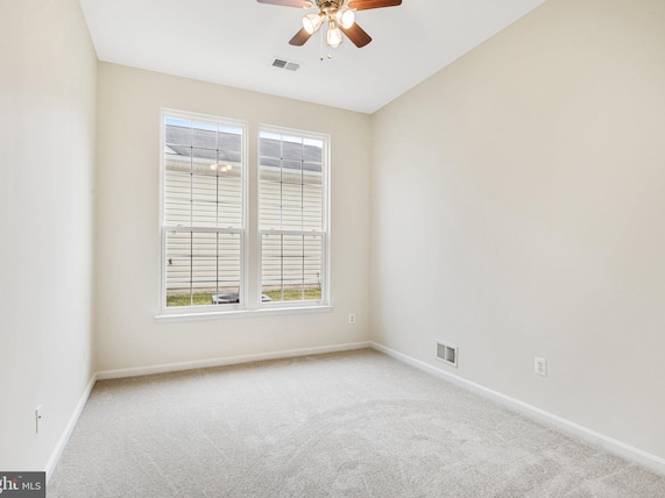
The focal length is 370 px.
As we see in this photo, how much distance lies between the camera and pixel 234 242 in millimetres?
4020

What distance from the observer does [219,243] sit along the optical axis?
3.96 meters

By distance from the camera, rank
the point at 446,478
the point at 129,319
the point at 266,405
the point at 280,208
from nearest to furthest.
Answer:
1. the point at 446,478
2. the point at 266,405
3. the point at 129,319
4. the point at 280,208

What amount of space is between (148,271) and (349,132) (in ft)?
9.05

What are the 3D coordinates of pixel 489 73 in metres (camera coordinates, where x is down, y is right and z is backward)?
(-1.45, 1.30, -3.04)

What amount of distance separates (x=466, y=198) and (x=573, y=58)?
4.05ft

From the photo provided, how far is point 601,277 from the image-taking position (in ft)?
7.45

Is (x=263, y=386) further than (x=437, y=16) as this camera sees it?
Yes

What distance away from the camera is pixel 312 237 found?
446 centimetres

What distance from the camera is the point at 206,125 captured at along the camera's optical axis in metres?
3.93

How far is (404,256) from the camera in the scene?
159 inches

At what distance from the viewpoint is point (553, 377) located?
2.53m

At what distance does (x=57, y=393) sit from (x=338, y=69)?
3.33 m

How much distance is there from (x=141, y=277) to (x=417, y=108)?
325 centimetres

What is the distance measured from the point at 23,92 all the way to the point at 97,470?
6.34 feet

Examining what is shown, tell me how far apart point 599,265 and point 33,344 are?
3135 millimetres

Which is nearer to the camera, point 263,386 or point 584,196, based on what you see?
point 584,196

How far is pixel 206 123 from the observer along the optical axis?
393 centimetres

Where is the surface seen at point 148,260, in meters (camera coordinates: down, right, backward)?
(0.11, -1.78, -3.61)

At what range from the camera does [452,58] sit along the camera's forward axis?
3347 millimetres

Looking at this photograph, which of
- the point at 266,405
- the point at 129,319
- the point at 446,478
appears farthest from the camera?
the point at 129,319

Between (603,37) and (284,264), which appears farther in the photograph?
(284,264)

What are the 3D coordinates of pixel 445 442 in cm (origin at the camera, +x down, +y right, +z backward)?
(121, 71, -230)
